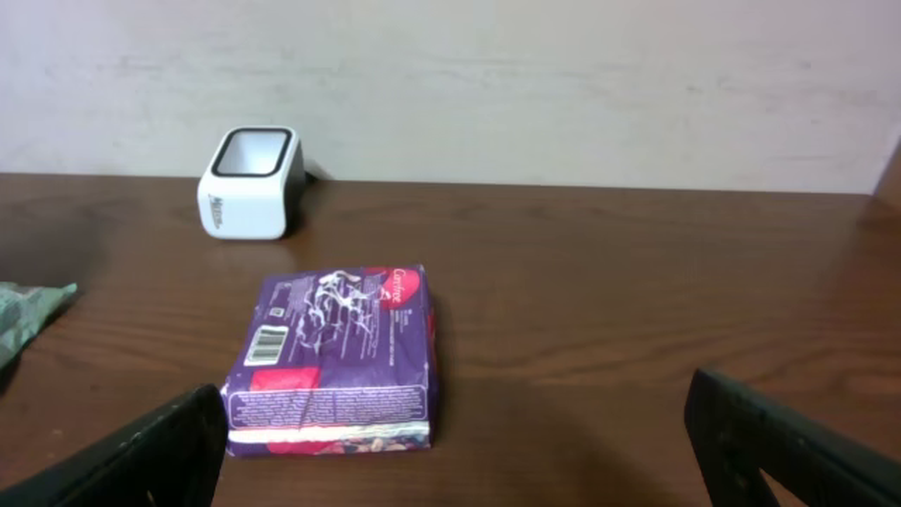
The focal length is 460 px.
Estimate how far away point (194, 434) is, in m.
0.085
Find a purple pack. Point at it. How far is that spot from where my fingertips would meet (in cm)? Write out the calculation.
Where the fingertips would meet: at (445, 419), depth ≈ 9.5 cm
Purple pack: at (330, 389), depth ≈ 24.3 cm
Forward = object depth - fingertip depth = 24.3 - 9.5 = 14.8 cm
Right of the fingertips ≈ -6.2 cm
Down from the fingertips ≈ 3.8 cm
Total distance = √(forward² + right² + down²) = √(14.8² + (-6.2)² + 3.8²) = 16.5 cm
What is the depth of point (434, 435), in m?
0.280
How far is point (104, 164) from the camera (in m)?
0.606
